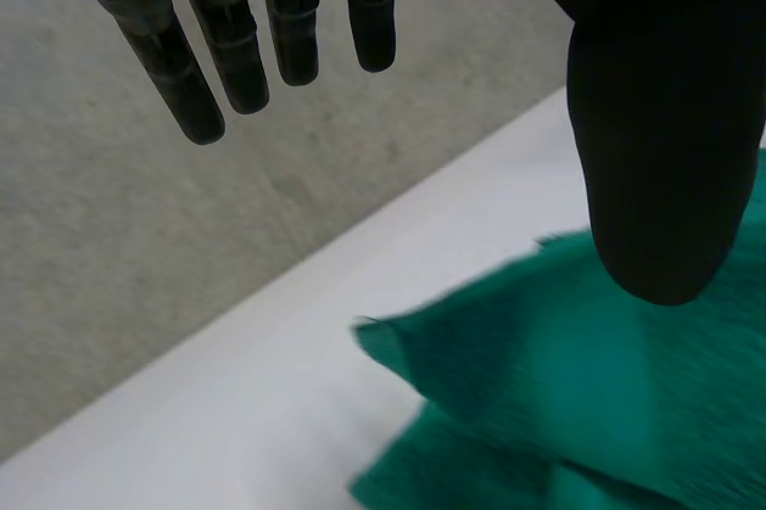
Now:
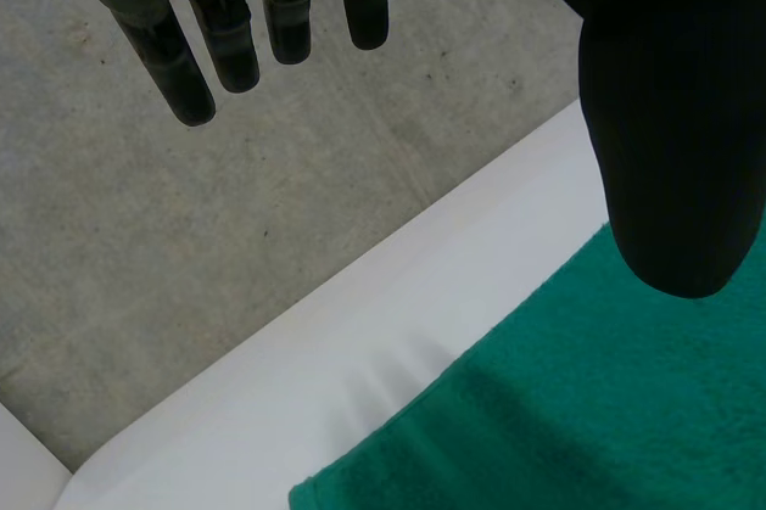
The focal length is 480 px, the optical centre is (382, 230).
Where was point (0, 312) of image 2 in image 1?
out of view
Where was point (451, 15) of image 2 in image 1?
[335, 82]
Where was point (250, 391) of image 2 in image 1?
[106, 449]
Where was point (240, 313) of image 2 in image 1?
[106, 363]
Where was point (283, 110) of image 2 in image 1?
[165, 160]
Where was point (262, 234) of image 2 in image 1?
[135, 282]
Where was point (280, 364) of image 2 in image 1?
[142, 420]
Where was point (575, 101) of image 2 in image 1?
[447, 164]
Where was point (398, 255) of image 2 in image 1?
[272, 307]
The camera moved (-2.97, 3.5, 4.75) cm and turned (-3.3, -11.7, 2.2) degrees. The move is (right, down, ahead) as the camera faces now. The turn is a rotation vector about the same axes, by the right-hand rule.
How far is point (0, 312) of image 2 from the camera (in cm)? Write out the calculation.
In image 1: out of view, so can't triangulate
Depth by eye ≈ 55.2 cm
